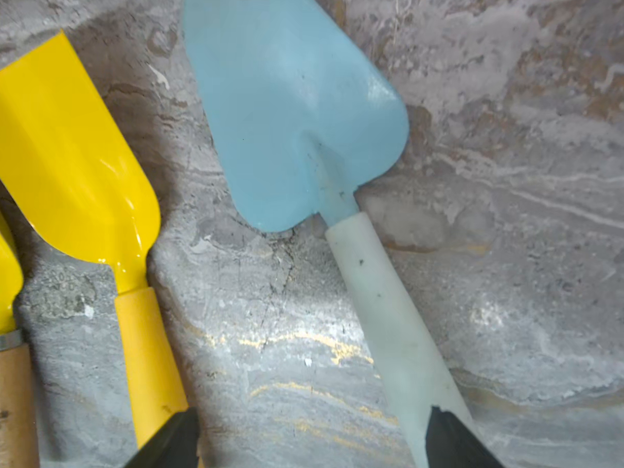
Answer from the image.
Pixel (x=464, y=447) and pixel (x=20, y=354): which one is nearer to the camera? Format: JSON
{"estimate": "pixel (x=464, y=447)"}
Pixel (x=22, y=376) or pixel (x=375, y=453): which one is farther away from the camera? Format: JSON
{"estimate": "pixel (x=22, y=376)"}
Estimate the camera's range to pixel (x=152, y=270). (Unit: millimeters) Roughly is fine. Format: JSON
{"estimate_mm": 172}
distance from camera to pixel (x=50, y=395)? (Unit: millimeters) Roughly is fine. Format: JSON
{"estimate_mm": 204}
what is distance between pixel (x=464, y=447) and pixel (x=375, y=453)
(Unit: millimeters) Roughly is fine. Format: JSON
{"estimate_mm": 97}
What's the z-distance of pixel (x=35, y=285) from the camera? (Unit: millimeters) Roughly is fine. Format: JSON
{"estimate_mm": 193}
